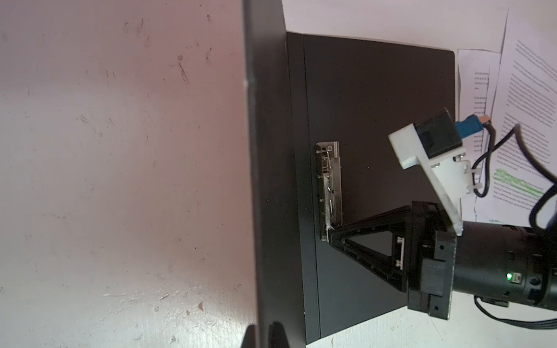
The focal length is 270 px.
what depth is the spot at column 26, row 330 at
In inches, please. About 7.1 inches
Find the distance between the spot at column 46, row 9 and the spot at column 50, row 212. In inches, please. About 5.5 inches
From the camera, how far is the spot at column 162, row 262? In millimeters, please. About 225 millimeters
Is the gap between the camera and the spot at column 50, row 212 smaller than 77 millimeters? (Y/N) N
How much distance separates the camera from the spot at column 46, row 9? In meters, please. About 0.190 meters
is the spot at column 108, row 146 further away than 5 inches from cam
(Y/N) Y
